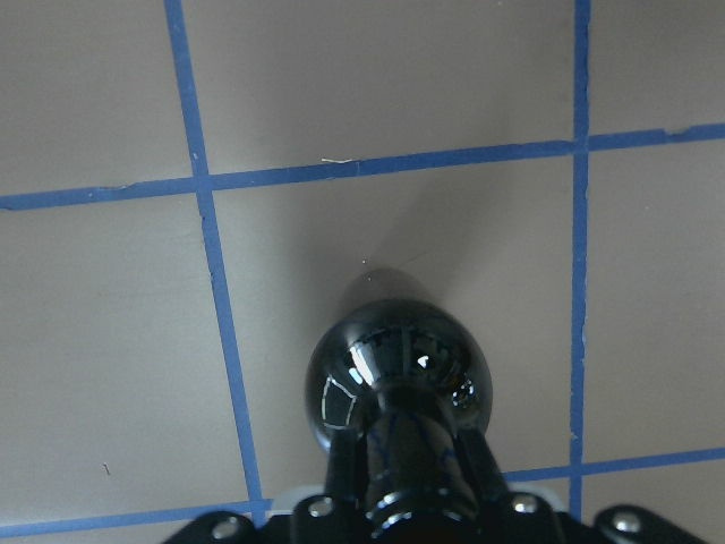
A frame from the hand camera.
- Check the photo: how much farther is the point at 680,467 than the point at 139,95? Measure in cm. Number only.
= 8
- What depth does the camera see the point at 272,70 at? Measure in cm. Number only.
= 32
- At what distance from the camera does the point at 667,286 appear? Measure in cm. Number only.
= 36
